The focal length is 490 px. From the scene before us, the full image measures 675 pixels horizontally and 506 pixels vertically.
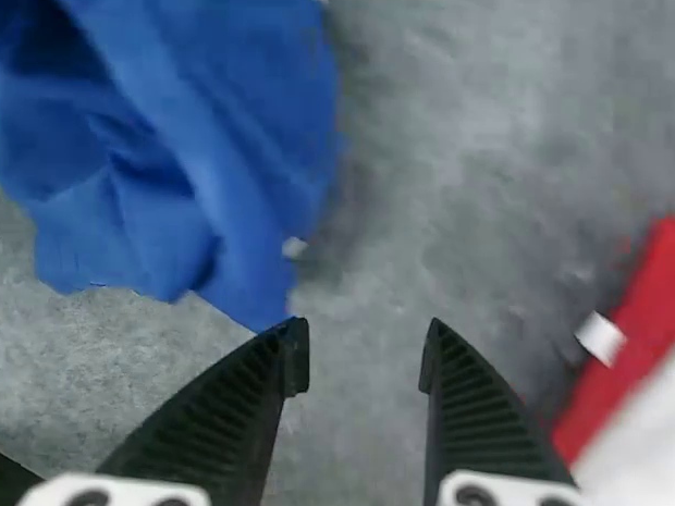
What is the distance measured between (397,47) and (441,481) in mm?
164

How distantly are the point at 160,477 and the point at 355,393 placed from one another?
0.522 ft

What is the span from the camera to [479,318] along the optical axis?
0.225 m

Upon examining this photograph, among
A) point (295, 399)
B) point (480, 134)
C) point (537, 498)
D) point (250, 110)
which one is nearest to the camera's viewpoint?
point (537, 498)

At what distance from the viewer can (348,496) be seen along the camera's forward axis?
246mm

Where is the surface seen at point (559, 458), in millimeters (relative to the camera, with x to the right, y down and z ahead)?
(38, 36, 84)

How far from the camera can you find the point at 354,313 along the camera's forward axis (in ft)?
0.724

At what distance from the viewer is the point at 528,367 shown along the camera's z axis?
0.762ft

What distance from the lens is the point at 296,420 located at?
0.765 feet

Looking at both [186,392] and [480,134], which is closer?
[186,392]

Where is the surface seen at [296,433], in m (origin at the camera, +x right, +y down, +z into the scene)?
(-0.019, 0.086, 0.235)

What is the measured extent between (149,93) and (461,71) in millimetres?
129

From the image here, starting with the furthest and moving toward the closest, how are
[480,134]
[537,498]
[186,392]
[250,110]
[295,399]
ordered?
[295,399], [480,134], [250,110], [186,392], [537,498]

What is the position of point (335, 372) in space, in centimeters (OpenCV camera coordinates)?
(-0.1, 5.6, 22.8)

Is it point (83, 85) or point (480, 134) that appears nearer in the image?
point (83, 85)

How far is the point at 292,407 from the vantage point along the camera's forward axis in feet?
0.759

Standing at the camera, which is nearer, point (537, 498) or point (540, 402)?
point (537, 498)

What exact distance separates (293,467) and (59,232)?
5.90 inches

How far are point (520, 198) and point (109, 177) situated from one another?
6.33 inches

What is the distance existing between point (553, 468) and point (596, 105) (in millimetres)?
171

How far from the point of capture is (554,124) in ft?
0.670

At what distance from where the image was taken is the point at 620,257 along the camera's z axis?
0.220 metres

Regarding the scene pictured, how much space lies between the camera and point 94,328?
21.6cm
